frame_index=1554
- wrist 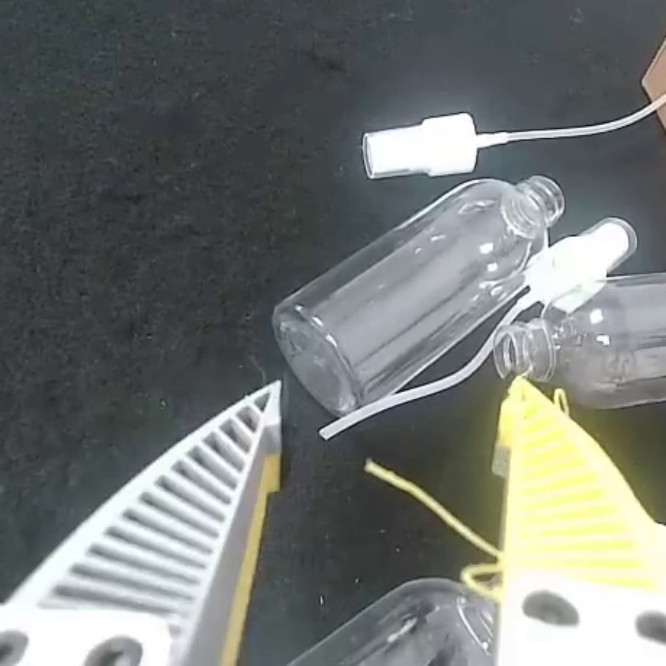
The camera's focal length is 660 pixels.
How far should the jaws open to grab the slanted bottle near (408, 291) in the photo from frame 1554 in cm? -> 4.0cm.
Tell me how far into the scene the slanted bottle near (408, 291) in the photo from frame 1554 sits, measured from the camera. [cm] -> 19.4cm.
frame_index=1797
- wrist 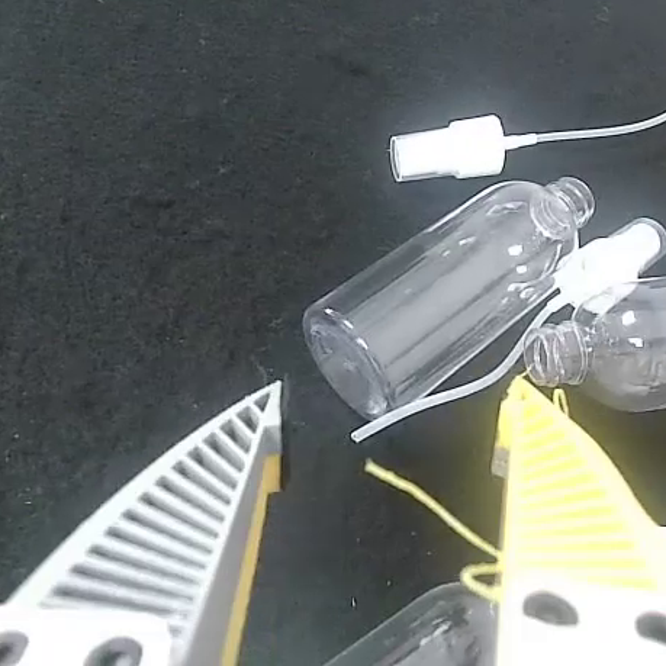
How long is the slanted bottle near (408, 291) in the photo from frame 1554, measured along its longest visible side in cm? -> 11.1cm.
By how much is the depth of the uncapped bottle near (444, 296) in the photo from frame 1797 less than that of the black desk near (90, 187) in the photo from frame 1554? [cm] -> 4.7cm.
